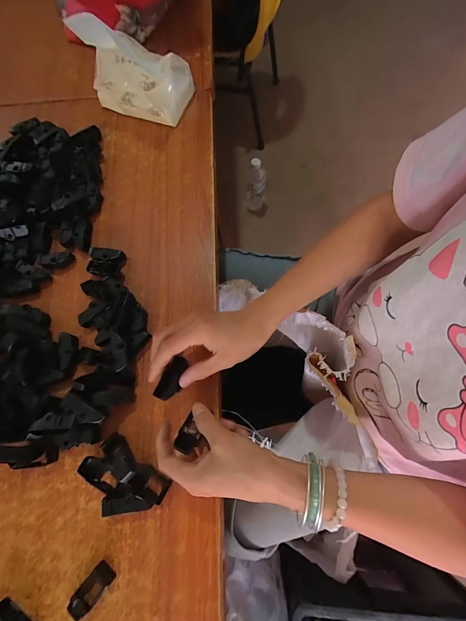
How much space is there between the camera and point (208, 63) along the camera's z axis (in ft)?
1.616

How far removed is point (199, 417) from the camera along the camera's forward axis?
0.280 metres

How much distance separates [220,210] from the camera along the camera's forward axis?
1.046 meters

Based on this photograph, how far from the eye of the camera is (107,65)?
16.24 inches

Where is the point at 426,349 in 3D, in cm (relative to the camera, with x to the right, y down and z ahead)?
(15.9, 3.2, 22.8)

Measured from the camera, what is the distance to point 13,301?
0.379m

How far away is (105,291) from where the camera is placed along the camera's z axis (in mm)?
363

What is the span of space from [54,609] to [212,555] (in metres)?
0.168

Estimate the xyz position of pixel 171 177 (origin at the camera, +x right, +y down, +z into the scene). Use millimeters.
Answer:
(-94, -202, 429)

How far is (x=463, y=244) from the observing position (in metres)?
0.184

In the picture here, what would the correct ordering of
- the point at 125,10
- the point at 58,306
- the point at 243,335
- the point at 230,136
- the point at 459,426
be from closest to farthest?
the point at 459,426 < the point at 243,335 < the point at 58,306 < the point at 125,10 < the point at 230,136

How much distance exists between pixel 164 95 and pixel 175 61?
1.95 inches

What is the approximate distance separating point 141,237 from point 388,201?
31.6 cm

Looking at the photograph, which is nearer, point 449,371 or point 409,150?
point 449,371

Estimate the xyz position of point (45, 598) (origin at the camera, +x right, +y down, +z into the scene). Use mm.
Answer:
(-193, 295, 286)

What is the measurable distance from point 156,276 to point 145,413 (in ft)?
0.572

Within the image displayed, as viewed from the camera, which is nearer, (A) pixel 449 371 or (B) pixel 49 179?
(A) pixel 449 371

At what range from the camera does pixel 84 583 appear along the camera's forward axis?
10.88 inches

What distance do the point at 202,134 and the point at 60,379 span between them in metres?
0.404

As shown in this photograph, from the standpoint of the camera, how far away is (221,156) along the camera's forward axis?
1.265 metres

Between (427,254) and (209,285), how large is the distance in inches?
9.51

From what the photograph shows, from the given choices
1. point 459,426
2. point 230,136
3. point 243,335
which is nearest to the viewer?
point 459,426
